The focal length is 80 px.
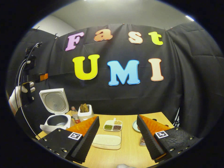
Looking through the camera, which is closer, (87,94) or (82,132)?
(82,132)

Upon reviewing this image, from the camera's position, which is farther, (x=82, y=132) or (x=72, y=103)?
(x=72, y=103)

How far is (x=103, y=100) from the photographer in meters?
0.806

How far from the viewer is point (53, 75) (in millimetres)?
799

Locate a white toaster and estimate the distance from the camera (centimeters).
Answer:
[85, 114], 50.2 centimeters

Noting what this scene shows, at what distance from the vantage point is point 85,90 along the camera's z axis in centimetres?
80.4

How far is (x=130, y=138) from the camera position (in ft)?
1.246

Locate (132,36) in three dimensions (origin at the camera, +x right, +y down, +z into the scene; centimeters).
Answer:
(24.7, -67.9, 74.4)

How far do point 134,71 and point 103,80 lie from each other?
13.62 inches

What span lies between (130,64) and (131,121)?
64.5cm

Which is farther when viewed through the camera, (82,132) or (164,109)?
(164,109)

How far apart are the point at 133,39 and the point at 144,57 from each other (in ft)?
0.994

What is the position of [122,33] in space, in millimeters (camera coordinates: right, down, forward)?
(121, -735, 744)

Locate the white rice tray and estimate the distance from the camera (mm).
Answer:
(107, 141), 360 mm

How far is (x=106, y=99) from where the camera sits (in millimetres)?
804

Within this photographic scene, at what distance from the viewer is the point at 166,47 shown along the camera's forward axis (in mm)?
699

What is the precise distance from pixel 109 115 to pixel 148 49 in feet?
3.176

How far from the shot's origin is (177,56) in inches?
24.70

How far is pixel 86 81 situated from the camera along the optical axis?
79.6cm
